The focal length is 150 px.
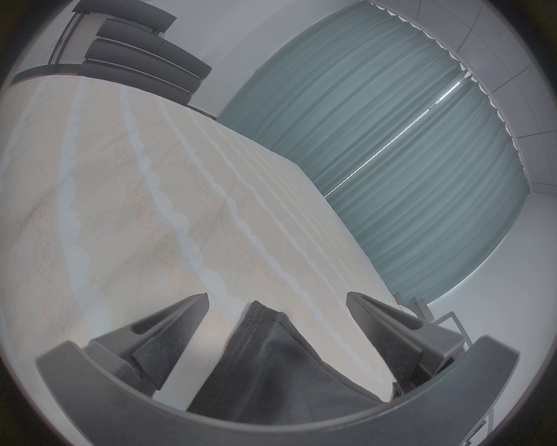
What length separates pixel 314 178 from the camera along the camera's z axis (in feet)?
4.620

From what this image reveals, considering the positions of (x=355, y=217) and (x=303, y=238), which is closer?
(x=303, y=238)

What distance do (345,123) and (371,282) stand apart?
135.3cm

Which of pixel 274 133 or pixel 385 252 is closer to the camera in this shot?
pixel 385 252

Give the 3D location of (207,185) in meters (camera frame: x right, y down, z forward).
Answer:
(-0.087, -0.045, 0.172)

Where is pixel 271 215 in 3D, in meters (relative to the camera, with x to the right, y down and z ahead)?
(-0.012, -0.012, 0.250)

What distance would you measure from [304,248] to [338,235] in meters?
0.357

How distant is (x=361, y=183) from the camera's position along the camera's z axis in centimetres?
124.3

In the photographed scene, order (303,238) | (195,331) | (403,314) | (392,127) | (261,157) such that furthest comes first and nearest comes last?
(392,127) > (261,157) > (303,238) > (195,331) > (403,314)

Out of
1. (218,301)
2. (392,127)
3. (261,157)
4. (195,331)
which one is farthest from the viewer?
(392,127)

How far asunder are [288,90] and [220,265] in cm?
187.3

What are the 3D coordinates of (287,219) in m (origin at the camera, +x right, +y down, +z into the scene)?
(0.018, -0.005, 0.289)

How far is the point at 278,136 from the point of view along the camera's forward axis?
145.1 centimetres

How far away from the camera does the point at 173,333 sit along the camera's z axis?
51 mm

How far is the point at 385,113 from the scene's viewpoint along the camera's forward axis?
39.84 inches

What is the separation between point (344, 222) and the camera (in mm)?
1377

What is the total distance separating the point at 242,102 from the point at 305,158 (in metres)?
1.057

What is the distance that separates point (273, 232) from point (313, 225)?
200mm

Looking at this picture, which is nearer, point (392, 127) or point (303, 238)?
point (303, 238)

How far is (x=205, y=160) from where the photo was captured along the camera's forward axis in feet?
0.671

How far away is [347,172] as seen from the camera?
4.189 ft

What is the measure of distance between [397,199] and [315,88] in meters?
1.352

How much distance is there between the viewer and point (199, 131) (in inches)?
9.69
